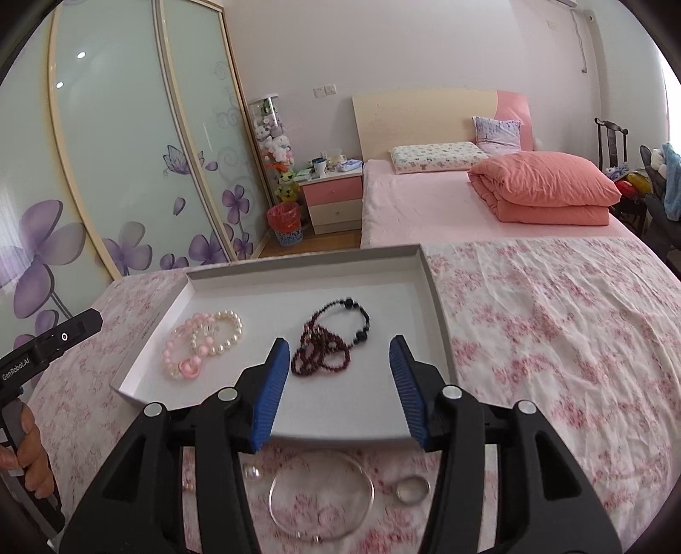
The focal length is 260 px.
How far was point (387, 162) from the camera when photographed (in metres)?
1.782

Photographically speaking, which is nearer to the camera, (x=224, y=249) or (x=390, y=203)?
(x=390, y=203)

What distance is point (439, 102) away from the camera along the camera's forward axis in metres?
1.572

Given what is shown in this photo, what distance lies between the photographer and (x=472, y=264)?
0.945ft

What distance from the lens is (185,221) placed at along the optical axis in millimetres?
1247

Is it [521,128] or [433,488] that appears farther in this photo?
[521,128]

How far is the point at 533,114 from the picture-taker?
1474mm

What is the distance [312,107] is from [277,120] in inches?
12.18

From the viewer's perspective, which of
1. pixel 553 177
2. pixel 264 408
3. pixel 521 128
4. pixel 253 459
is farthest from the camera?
pixel 521 128

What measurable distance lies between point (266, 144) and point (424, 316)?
1.987m

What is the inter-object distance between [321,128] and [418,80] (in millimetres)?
875

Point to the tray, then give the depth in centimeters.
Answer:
(430, 290), 23.6 centimeters

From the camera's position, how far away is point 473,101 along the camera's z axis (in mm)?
1506

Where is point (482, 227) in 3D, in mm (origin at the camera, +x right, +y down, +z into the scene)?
(561, -193, 917)

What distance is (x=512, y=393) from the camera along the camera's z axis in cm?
15.4

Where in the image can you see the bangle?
(322, 494)

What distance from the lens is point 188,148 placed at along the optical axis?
1.202 m

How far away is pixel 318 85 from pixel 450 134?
3.608ft

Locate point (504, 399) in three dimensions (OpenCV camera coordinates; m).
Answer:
(0.123, 0.092, 0.153)
